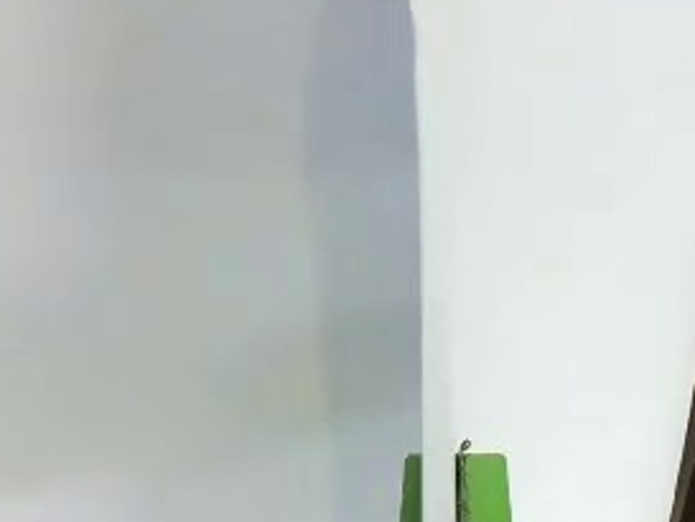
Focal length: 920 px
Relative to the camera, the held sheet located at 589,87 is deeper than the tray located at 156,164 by 4.7 cm.
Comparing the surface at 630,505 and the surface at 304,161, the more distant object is the surface at 630,505.
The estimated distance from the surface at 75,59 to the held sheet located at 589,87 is 12.3 cm.
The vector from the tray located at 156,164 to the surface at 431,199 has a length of 6.4 cm.
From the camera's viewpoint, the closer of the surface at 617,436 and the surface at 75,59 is the surface at 75,59.
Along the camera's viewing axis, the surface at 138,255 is 17.3 cm out.
